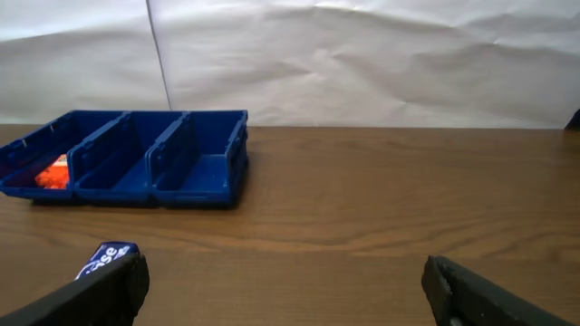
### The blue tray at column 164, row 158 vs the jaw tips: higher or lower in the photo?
higher

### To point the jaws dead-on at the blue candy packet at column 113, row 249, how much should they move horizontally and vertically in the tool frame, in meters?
0.178 m to the left / 0.140 m down

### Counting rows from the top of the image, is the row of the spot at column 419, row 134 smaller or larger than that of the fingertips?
smaller

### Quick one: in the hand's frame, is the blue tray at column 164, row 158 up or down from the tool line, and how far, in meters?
0.097 m down

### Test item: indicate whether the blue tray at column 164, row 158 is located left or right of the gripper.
left

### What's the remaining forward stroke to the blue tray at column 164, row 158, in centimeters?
26.2 cm

